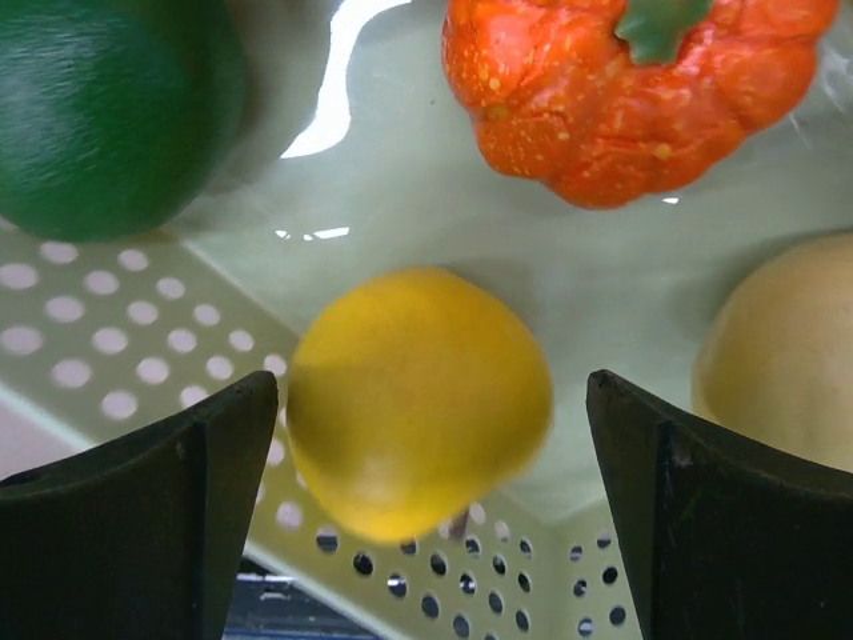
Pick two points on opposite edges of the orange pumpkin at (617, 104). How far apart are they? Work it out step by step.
Actual span ≈ 6.6 cm
Opposite edges: (461, 104), (797, 104)
Span in pixels = 797 − 461 = 336 px
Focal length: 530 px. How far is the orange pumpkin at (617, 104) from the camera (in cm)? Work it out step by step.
Depth = focal length × actual span ÷ span in pixels = 530 × 6.6 ÷ 336 = 10.4 cm
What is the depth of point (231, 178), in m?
0.172
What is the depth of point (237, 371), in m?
0.175
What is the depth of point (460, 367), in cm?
13.3
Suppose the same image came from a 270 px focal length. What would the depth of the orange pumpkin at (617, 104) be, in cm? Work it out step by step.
Depth = focal length × actual span ÷ span in pixels = 270 × 6.6 ÷ 336 = 5.3 cm
